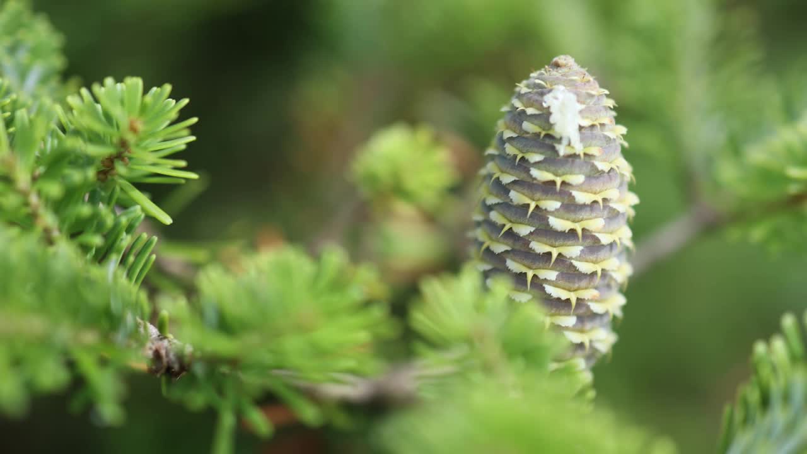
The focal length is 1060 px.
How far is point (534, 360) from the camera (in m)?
0.175
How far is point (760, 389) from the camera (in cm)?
18.8
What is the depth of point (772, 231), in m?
0.268
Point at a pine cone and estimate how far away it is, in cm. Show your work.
Pixel: (559, 205)
Edge pixels: (550, 65), (581, 367)
Span in pixels = sqrt((581 - 550)^2 + (367 - 65)^2) = 304 px
True span: about 5.8 cm
Depth = focal length * true span / span in pixels = 1060 * 5.8 / 304 = 20.2 cm
